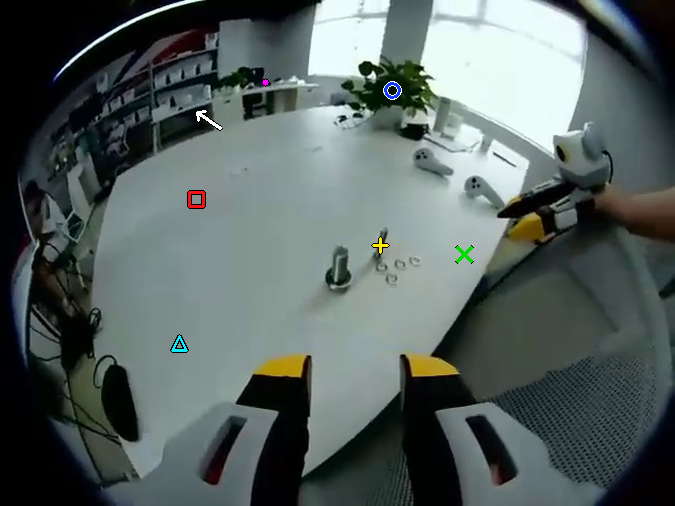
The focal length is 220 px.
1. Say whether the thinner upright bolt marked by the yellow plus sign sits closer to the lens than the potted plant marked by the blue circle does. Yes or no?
yes
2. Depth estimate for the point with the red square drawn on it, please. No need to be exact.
Around 42 cm.
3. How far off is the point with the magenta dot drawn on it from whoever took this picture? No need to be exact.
The point with the magenta dot drawn on it sits about 252 cm away.
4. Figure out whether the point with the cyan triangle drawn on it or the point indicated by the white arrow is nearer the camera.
Looks like the point with the cyan triangle drawn on it.
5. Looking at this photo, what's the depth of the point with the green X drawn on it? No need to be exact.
I'd say 39 cm.
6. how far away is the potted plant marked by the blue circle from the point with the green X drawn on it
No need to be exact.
Best guess: 78 cm.
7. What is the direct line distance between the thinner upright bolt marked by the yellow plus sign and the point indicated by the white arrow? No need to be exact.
It comes to 499 cm.
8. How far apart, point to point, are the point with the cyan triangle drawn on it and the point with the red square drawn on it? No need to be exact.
I'd say 35 cm.
